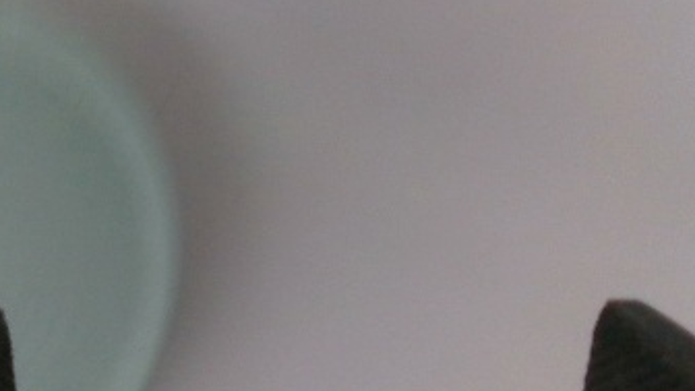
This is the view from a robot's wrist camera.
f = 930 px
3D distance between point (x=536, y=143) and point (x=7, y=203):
20.0 cm
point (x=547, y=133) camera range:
36.1 cm
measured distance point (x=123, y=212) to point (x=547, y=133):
16.2 cm
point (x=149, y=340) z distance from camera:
34.8 cm
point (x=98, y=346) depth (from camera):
34.4 cm
